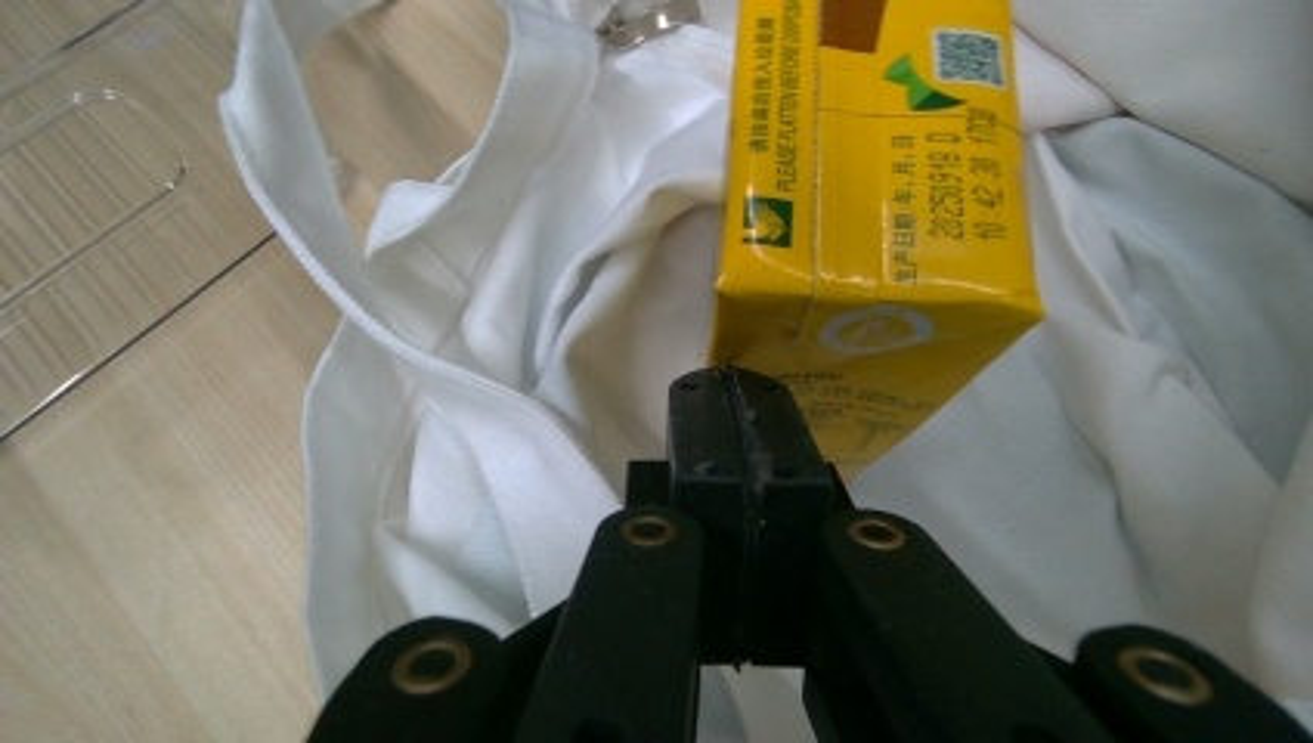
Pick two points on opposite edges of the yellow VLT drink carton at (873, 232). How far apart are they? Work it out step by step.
Real size ≈ 3.7 cm
Opposite edges: (726, 232), (1026, 232)
Size in pixels = 1026 - 726 = 300 px
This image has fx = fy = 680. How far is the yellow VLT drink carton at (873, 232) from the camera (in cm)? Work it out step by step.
Distance = focal length · real size / size in pixels = 680 · 3.7 / 300 = 8.4 cm
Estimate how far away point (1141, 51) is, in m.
0.172
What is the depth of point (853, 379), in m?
0.087
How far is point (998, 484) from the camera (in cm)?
17.4
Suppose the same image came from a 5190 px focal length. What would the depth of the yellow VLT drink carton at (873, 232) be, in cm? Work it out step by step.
Distance = focal length · real size / size in pixels = 5190 · 3.7 / 300 = 64.0 cm
